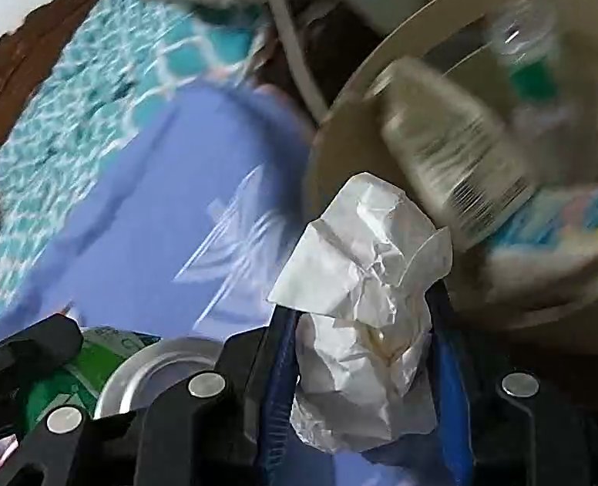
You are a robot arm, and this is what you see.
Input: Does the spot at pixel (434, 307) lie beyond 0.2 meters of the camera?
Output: no
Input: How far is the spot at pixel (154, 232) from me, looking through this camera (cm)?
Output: 38.9 centimeters
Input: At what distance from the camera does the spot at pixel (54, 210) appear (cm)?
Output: 103.0 centimeters
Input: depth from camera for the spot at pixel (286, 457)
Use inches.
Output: 6.3 inches
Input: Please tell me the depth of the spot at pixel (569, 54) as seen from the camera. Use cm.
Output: 22.8 centimeters
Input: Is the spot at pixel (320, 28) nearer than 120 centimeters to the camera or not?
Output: yes
